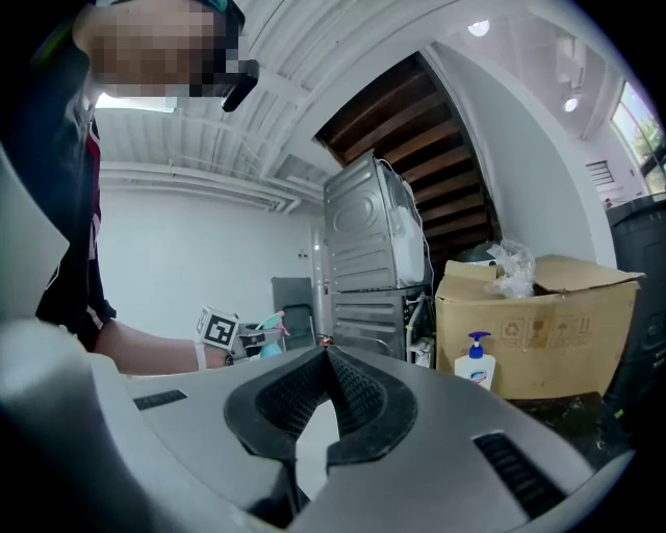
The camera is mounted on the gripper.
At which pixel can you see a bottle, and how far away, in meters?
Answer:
(x=271, y=350), 0.36 metres
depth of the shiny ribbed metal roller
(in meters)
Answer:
not in the image
